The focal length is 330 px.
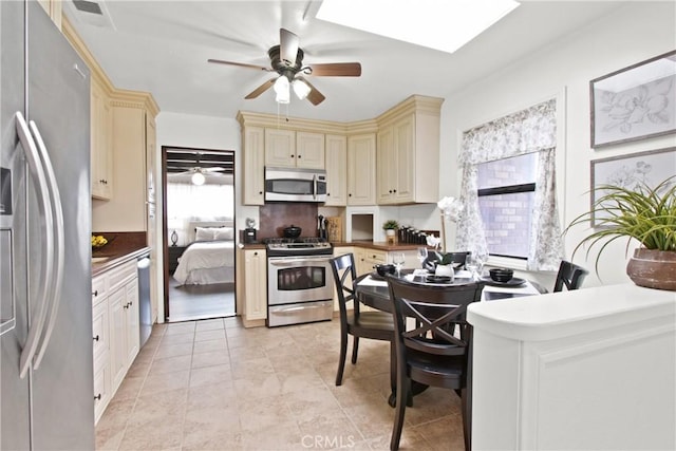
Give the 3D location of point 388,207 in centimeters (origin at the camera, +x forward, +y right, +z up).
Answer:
(457, 70, 25)

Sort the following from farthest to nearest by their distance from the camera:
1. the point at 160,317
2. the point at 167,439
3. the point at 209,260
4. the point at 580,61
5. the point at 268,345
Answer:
the point at 209,260
the point at 160,317
the point at 268,345
the point at 580,61
the point at 167,439

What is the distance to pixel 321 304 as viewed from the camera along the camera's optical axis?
388 cm

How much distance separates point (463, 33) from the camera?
2293 millimetres

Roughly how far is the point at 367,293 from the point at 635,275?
47.3 inches

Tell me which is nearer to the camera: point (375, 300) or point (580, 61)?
point (375, 300)

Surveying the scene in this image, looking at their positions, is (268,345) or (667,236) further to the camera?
(268,345)

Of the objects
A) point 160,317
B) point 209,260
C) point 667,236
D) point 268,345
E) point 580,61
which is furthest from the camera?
point 209,260

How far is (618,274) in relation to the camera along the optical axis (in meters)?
2.05

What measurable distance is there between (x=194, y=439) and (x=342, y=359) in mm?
1023

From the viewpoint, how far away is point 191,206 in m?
7.60

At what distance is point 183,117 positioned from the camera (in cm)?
394

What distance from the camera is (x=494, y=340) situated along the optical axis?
0.74 meters

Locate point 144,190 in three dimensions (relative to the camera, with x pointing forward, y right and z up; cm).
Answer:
(332, -197, 35)

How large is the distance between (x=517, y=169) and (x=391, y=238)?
1810mm

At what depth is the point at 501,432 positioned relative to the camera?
2.41ft

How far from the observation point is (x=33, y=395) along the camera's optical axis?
943 mm

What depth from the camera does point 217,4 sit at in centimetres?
194

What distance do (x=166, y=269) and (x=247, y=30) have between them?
9.37 ft

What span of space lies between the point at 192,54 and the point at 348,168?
7.73 feet

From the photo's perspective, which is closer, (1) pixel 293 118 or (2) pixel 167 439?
(2) pixel 167 439

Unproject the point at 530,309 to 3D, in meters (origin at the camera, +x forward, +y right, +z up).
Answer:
(0.79, 0.47, -0.21)

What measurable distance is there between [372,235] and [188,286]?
134 inches
